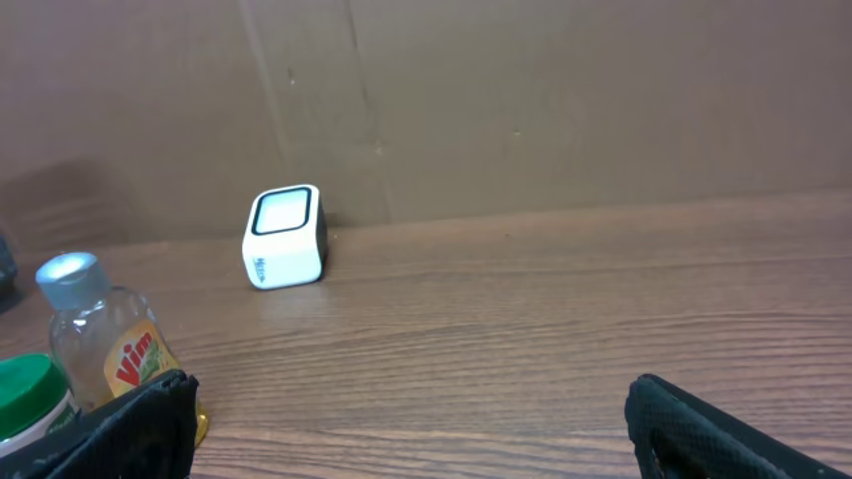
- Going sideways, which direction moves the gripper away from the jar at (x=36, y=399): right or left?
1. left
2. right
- 2. right
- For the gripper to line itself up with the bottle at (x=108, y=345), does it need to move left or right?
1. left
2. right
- 1. left
